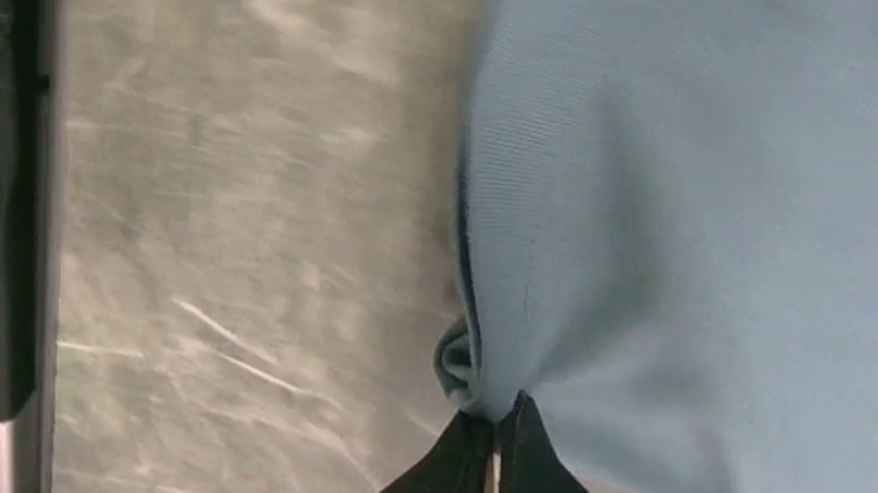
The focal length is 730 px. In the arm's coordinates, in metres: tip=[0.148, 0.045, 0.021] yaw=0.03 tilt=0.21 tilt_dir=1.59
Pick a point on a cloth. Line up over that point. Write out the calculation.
Cloth: at (779, 177)
Where the gripper would land: (501, 378)
Gap right in the picture ≈ 0.052 m
Gap up in the picture ≈ 0.044 m
Picture right, in the arm's axes = (cos(yaw), sin(yaw)) = (cos(0.03), sin(0.03)) = (1.000, 0.030)
Picture up, in the arm's axes = (-sin(yaw), cos(yaw)) = (-0.030, 1.000)
Move = gap right × picture right + gap up × picture up = 0.052 × (1.000, 0.030) + 0.044 × (-0.030, 1.000) = (0.051, 0.046) m
Target = tip + move = (0.148, 0.045) + (0.051, 0.046) = (0.199, 0.091) m
Distance to move = √(0.051² + 0.046²) = 0.069 m
Lined up before moving (within 0.02 m)? 0.069 ≥ 0.02, so no
